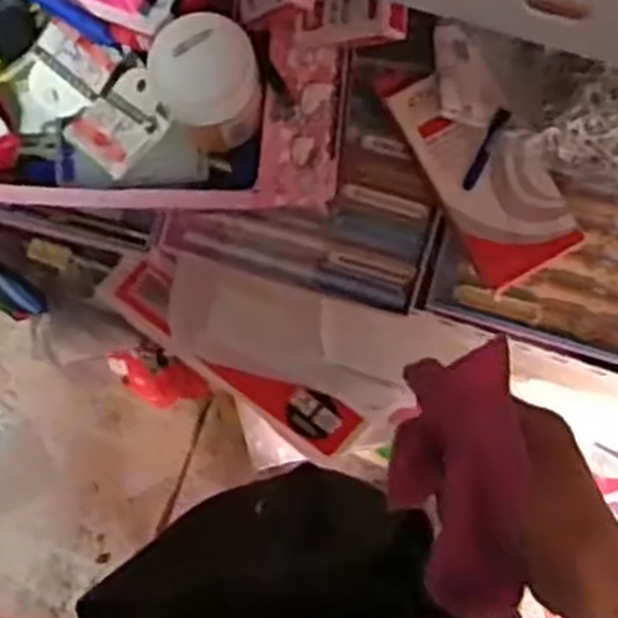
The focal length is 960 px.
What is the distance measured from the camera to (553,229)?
57.3 centimetres

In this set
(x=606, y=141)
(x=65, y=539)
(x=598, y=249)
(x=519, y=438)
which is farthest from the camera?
(x=65, y=539)

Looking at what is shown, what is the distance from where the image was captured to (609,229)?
1.981ft

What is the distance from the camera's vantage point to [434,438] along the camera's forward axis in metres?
0.465

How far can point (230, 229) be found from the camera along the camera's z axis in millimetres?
600

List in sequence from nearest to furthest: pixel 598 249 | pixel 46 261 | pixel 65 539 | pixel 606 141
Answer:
pixel 606 141 → pixel 598 249 → pixel 46 261 → pixel 65 539

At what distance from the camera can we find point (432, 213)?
1.952 ft

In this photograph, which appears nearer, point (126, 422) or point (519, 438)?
point (519, 438)

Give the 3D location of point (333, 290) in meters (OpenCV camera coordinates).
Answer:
(0.015, -0.011, 0.593)

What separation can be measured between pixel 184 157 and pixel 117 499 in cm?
97.8

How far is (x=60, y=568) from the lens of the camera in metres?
1.435

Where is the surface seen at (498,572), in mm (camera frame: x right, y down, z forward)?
(88, 123, 448)

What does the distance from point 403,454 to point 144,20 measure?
27.6 cm

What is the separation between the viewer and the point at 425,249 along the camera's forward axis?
0.597 m

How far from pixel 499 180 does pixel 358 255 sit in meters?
0.094

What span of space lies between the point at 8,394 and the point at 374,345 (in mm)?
857

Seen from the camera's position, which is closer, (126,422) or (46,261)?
(46,261)

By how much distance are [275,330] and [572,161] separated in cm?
32.1

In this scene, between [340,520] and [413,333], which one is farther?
[413,333]

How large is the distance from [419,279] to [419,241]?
0.023 meters

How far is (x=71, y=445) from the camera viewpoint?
145.9cm

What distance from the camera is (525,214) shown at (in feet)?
1.873

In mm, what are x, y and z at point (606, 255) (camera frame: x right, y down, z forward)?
(184, -33, 604)
